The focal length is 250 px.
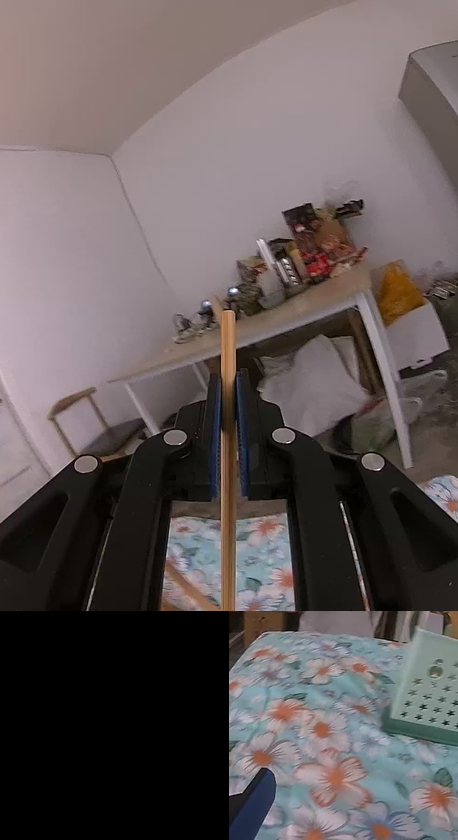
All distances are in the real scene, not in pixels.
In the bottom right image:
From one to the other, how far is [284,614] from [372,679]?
110.3 cm

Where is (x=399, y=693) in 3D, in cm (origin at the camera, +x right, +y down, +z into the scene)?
(6.6, -3.7, 28.6)

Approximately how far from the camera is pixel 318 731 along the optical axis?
0.274 meters

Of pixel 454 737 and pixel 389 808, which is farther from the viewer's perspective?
pixel 454 737

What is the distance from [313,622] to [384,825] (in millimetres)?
1388

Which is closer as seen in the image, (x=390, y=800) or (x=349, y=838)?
(x=349, y=838)

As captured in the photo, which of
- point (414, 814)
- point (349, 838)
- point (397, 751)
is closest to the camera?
point (349, 838)

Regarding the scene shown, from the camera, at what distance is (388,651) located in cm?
46.0

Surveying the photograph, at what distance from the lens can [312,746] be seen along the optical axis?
26.1 cm

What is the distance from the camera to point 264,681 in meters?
0.346

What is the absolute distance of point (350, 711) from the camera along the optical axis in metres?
0.313

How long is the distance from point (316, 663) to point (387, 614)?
157.0cm

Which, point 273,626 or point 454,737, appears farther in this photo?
point 273,626

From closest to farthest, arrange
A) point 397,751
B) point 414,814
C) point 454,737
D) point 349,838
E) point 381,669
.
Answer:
point 349,838
point 414,814
point 397,751
point 454,737
point 381,669

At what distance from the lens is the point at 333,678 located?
36.1 cm

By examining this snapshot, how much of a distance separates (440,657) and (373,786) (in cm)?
15.1

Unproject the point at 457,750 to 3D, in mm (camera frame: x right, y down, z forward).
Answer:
(148, 35, 304)

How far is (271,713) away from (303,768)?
88mm

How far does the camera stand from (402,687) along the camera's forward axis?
27.9cm

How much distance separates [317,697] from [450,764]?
0.188 meters

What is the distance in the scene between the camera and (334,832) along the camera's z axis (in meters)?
0.200

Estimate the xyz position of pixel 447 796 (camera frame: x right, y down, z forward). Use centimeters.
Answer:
(10.8, 7.7, 24.2)

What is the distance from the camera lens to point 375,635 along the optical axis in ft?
5.286
